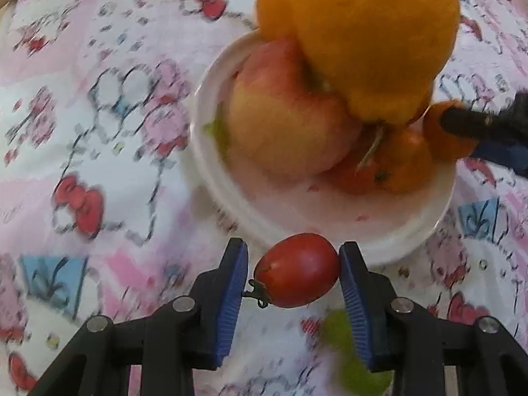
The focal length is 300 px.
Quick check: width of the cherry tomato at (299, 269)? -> About 36 millimetres across.
